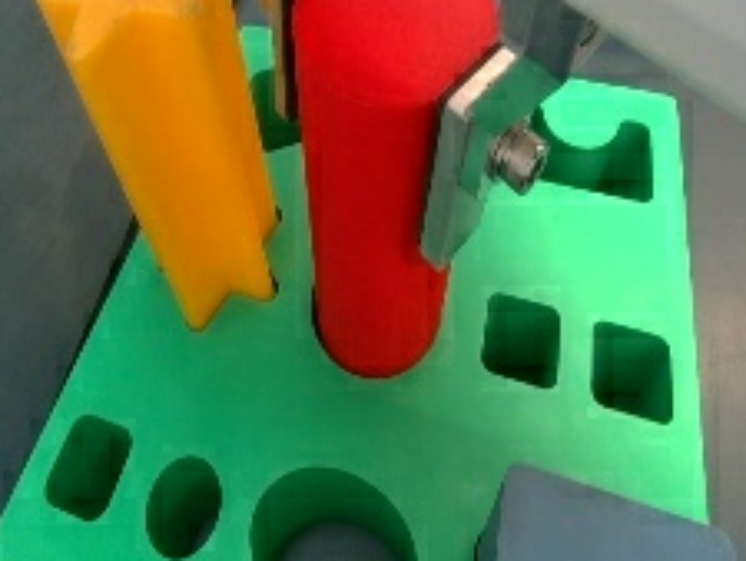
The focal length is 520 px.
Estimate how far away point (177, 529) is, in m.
0.200
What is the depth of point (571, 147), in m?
0.238
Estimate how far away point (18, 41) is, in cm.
27.9
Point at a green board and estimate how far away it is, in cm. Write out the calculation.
Location: (568, 343)
Endpoints: (54, 417), (695, 369)
Apparent size = √((695 - 54)² + (417 - 369)²) = 643 px
Physical size ≈ 23.9 cm
Depth = focal length × physical size / apparent size = 520 × 23.9 / 643 = 19.3 cm
